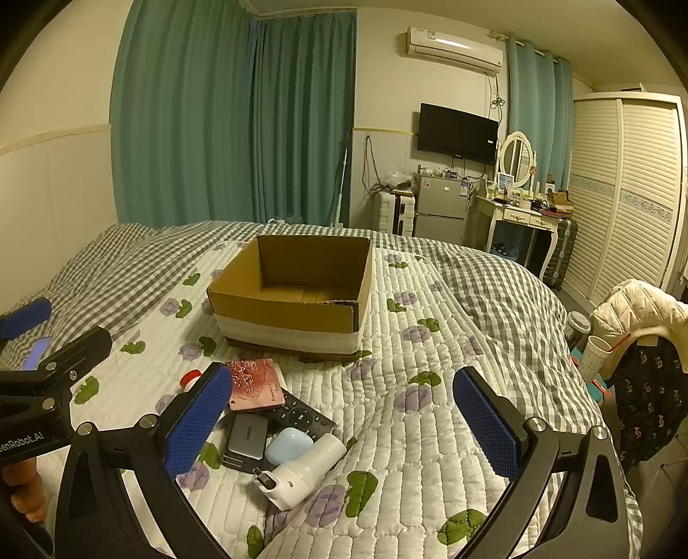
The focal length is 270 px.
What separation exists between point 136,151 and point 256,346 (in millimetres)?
1213

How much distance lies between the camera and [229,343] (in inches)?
15.77

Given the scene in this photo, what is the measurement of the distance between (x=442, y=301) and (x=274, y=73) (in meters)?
2.55

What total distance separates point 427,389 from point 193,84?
1847 mm

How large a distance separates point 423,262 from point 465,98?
215.9cm

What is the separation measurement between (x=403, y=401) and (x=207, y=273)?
474mm

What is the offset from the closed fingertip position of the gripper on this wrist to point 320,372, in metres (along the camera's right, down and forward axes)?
(-0.033, 0.081, 0.233)

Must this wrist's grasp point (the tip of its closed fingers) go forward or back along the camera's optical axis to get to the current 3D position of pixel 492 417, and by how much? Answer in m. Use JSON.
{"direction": "back", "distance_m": 0.059}

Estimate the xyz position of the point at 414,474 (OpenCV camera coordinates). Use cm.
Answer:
(5.5, 14.3, 16.3)

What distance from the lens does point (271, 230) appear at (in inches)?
30.21

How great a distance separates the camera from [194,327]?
15.93 inches

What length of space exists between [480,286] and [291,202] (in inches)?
87.16

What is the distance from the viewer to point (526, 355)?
0.29 meters

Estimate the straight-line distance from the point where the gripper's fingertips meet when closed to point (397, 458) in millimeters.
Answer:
131

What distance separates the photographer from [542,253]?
1.95m

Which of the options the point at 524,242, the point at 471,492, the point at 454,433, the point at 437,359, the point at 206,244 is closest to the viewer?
the point at 471,492

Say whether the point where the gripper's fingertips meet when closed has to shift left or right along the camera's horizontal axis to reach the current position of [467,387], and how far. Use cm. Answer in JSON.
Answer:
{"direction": "right", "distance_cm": 4.8}

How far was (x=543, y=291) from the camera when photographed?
45.6 centimetres

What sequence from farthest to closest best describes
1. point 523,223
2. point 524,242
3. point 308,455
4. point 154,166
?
point 524,242
point 523,223
point 154,166
point 308,455

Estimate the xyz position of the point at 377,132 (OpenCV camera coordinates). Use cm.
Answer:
(29.6, -134.8, 198.7)

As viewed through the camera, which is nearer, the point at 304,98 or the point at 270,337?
the point at 270,337

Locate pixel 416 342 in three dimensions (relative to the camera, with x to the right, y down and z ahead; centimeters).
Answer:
(10.4, 7.6, 36.1)

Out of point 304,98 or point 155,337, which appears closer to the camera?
point 155,337

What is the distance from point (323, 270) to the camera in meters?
0.51

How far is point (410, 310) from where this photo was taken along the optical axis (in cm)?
45.3

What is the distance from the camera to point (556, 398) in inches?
9.15

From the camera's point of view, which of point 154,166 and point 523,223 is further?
point 523,223
